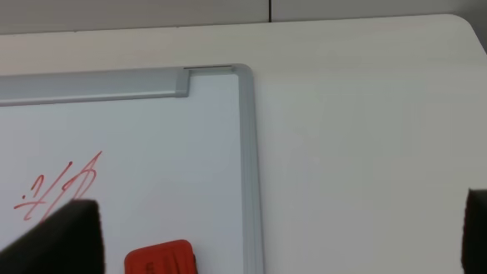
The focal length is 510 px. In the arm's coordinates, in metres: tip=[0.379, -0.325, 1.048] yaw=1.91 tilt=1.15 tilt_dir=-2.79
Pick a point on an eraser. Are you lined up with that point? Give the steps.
Eraser: at (161, 266)
Where the gripper would land if lowered straight down: below the image
Gap right in the image ≈ -0.082 m
Gap up in the image ≈ 0.115 m
Image right, in the arm's axes = (cos(yaw), sin(yaw)) = (cos(1.91), sin(1.91)) = (-0.333, 0.943)
Image up, in the arm's axes = (-sin(yaw), cos(yaw)) = (-0.943, -0.333)
Move = gap right · image right + gap up · image up = -0.082 · (-0.333, 0.943) + 0.115 · (-0.943, -0.333) = (-0.081, -0.116) m
Target = tip + move = (0.379, -0.325) + (-0.081, -0.116) = (0.298, -0.441) m
Length of the move = √((-0.081)² + (-0.116)²) = 0.141 m
Lined up (within 0.02 m)? 0.141 ≥ 0.02, so no
